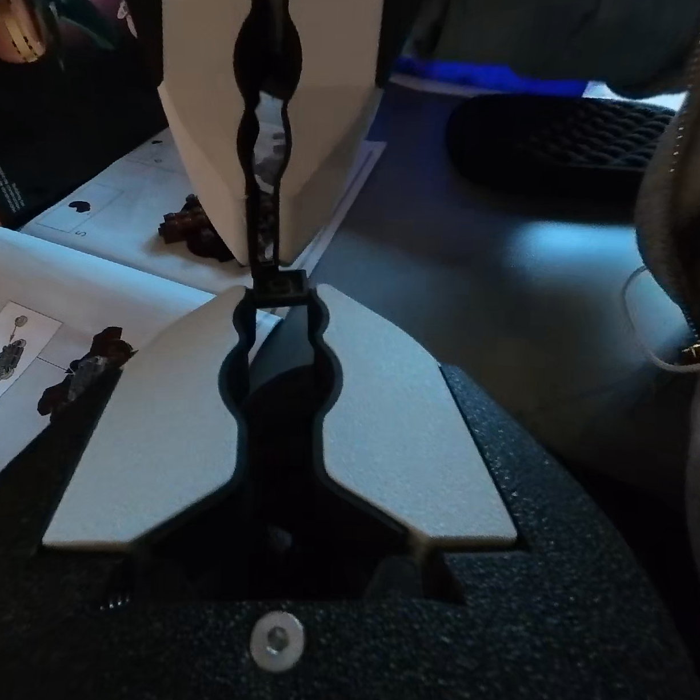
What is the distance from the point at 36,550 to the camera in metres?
0.06

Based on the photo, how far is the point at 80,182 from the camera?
28.3 cm

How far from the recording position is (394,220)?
292mm

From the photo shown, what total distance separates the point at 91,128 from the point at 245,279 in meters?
0.16

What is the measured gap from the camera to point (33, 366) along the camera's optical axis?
0.19 m

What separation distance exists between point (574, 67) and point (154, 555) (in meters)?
0.28

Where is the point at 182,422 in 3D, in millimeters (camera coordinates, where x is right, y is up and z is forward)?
(-31, -13, 80)

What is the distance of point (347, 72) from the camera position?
12.2 centimetres

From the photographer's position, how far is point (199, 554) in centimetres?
7.0

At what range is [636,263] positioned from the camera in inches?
11.31

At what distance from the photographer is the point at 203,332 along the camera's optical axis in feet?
0.33

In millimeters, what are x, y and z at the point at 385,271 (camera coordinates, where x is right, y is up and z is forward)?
(17, 45, 260)

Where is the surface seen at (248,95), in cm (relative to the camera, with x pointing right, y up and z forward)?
(-2.9, 7.3, 12.4)

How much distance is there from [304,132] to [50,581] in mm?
115

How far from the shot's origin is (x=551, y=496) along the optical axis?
7.6cm

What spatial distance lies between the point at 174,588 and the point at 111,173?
12.59 inches
